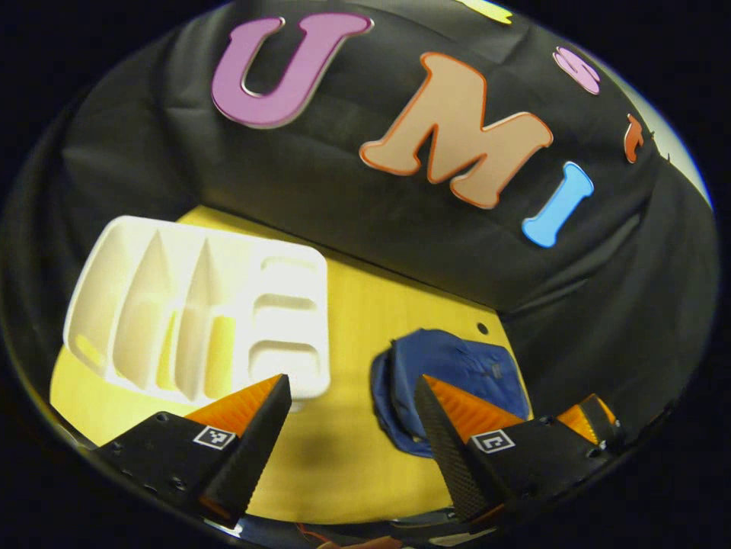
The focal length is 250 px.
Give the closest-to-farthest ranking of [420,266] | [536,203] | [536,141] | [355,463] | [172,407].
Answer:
[172,407] < [355,463] < [536,141] < [536,203] < [420,266]

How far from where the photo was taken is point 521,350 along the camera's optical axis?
838 mm

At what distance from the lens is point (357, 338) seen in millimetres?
512

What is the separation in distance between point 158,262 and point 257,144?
1.036 ft

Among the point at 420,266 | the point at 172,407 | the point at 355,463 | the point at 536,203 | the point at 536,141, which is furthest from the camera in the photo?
the point at 420,266

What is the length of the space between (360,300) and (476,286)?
1.256 feet

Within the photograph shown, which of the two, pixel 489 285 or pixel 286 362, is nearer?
pixel 286 362

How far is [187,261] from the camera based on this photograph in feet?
1.06

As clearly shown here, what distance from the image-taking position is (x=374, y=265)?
76.1 centimetres

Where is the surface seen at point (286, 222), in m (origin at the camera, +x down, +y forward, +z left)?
(-0.152, 0.585, 0.200)

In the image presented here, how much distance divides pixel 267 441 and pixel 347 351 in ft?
1.32

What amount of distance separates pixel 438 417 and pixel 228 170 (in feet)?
2.01

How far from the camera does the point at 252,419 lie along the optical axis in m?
0.08

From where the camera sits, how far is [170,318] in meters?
0.35

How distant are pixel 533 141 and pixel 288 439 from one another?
75.9cm

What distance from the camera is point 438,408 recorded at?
98mm

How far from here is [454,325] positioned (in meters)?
0.70

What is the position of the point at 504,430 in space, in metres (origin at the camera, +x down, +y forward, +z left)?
(0.066, 0.062, -0.053)

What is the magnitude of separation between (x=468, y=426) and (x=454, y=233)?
536 mm

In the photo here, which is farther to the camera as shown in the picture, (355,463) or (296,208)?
(296,208)

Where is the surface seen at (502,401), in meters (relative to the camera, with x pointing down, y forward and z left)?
(0.298, 0.386, -0.289)

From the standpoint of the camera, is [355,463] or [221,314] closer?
[355,463]

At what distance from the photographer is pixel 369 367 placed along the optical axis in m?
0.46
